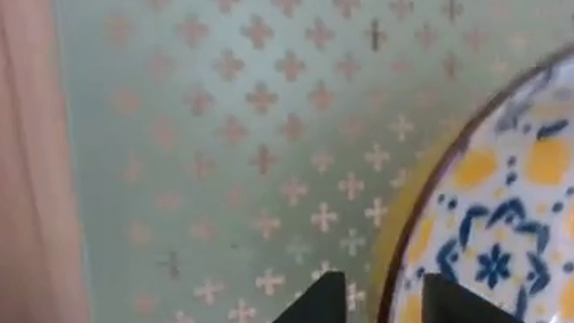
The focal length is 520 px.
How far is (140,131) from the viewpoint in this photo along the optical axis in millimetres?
255

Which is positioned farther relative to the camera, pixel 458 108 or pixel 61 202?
pixel 458 108

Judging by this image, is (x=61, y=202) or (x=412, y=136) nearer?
(x=61, y=202)

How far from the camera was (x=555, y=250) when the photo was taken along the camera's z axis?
14.4 cm

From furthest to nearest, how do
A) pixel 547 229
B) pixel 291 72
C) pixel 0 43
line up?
pixel 291 72, pixel 0 43, pixel 547 229

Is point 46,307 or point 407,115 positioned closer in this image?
point 46,307

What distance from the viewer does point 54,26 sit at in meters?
0.243

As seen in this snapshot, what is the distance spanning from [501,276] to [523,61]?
0.693 feet

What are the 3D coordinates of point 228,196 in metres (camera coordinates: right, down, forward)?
(-0.029, 0.018, 0.267)

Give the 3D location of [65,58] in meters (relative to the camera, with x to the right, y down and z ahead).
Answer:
(-0.098, -0.046, 0.245)

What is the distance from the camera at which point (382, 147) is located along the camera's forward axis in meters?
0.289

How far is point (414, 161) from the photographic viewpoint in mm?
297

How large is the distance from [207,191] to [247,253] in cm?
3.9

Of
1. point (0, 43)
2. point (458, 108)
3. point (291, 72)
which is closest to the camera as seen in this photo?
point (0, 43)

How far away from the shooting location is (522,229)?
143mm

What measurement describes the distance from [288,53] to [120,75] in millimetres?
83

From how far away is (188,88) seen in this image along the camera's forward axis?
0.852 ft

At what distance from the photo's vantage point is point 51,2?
0.794 ft

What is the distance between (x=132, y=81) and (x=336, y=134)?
0.105m

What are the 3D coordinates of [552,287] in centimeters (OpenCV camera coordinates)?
(7.9, 3.7, 14.5)

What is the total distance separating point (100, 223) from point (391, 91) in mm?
167

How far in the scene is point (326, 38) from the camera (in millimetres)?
277

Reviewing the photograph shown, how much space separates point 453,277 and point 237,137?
0.495 ft
